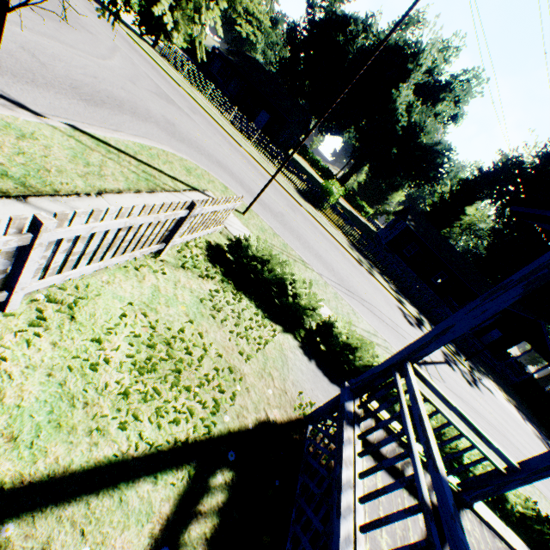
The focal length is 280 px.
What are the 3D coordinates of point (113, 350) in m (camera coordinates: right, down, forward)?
(-1.97, 0.91, 3.34)

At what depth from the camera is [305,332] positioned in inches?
262

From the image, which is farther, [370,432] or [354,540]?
[370,432]

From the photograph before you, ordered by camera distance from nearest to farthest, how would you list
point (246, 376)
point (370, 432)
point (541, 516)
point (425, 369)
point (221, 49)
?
point (370, 432) → point (246, 376) → point (541, 516) → point (425, 369) → point (221, 49)

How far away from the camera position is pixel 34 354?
279 cm

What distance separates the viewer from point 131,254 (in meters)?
4.25

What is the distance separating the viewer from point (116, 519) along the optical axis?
2377 millimetres

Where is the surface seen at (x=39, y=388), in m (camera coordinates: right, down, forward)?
(-2.26, 1.08, 2.63)

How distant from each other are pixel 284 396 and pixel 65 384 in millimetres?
3238

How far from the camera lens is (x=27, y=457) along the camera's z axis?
2270 millimetres

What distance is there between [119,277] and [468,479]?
6.36m

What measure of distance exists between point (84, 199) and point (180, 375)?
3.41 metres

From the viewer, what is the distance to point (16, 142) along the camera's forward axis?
450 cm

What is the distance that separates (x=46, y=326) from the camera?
9.98 ft

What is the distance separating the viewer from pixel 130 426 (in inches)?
115

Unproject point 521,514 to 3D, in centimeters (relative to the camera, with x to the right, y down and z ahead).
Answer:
(611, 594, 683)

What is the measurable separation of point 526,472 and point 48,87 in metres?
12.1

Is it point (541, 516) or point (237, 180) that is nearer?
point (541, 516)

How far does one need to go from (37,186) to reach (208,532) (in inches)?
201

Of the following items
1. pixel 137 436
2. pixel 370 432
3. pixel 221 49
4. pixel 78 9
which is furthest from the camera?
pixel 221 49

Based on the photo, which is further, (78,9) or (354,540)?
(78,9)

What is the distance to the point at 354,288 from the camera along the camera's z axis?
13.4 m

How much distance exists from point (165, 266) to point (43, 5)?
13.4m
